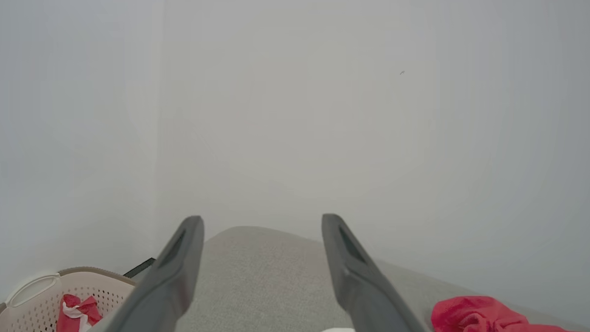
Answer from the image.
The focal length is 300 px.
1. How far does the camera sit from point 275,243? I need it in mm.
It's about 502 mm away.
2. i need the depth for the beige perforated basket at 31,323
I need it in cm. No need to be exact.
Looks like 55 cm.
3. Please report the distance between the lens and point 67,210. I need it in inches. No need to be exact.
It's 24 in away.
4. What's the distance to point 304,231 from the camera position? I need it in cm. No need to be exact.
The depth is 72 cm.
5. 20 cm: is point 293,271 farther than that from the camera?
yes
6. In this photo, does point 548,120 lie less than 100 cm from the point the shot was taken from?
yes
